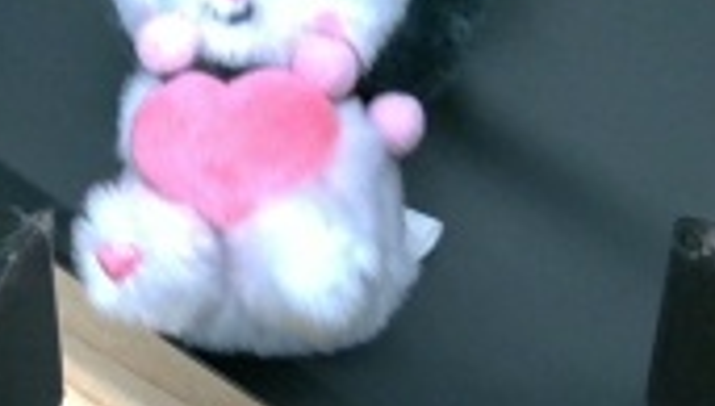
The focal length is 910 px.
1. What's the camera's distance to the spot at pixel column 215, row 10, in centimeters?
It's about 14.7 centimeters away.
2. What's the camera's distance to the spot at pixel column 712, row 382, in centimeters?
It's about 9.2 centimeters away.
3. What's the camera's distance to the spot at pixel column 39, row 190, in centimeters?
It's about 18.4 centimeters away.
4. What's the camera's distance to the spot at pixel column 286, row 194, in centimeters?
It's about 13.7 centimeters away.
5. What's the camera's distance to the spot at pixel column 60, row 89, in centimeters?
It's about 18.9 centimeters away.
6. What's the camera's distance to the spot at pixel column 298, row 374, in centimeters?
It's about 17.7 centimeters away.
